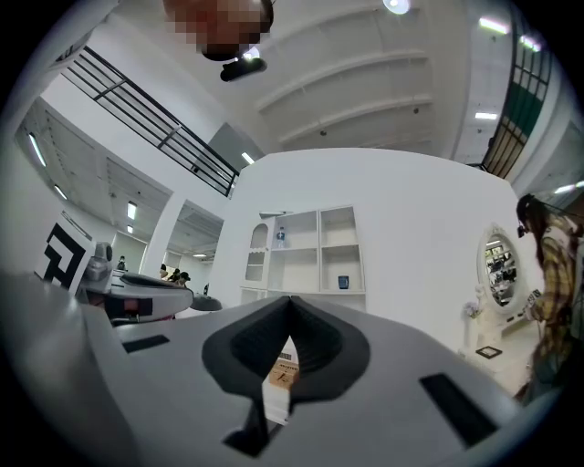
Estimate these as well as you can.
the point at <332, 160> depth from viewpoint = 1.56m
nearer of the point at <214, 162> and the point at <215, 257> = The point at <215, 257>
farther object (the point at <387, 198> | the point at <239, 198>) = The point at <239, 198>
